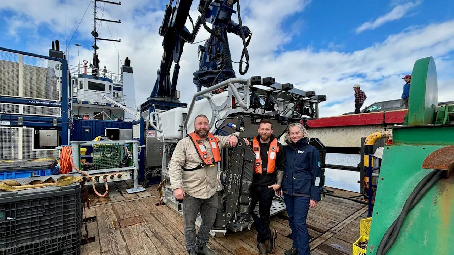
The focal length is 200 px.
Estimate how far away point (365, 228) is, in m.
2.477
